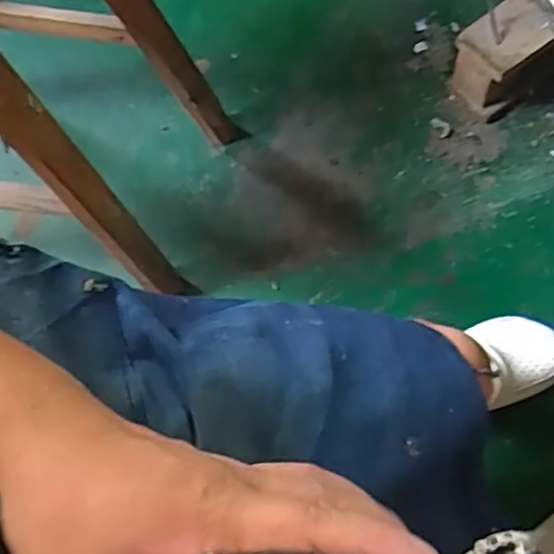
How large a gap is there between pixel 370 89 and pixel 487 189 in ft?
0.851

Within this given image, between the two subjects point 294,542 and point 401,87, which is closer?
point 294,542

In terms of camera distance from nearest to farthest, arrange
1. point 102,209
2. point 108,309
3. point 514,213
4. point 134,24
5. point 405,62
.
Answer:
1. point 108,309
2. point 102,209
3. point 134,24
4. point 514,213
5. point 405,62

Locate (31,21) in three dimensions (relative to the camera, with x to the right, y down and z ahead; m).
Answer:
(-0.323, -0.337, 0.954)

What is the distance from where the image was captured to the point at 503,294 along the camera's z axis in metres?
0.993

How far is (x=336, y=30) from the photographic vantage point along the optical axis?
1.209 meters

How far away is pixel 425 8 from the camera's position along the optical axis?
3.934ft

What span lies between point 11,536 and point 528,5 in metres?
1.036

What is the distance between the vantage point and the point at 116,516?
9.57 inches

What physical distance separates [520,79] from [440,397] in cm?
83.8

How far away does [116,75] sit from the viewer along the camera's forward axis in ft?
3.773

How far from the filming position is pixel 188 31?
1.223 meters

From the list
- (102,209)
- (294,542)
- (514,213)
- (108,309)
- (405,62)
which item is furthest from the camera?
(405,62)

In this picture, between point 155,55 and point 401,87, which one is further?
point 401,87

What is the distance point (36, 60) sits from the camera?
1.138 m

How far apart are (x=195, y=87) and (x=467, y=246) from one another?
0.460m

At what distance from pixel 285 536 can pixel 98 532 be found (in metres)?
0.065

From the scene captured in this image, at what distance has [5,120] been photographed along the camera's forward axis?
69.4 cm

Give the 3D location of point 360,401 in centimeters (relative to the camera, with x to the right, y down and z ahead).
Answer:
(5.0, 7.5, 41.5)

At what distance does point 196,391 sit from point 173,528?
14.2 centimetres

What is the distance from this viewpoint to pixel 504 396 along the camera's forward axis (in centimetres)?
90.7

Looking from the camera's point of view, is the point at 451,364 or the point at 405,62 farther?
the point at 405,62

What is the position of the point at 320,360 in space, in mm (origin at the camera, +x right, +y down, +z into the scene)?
(27, 51, 425)
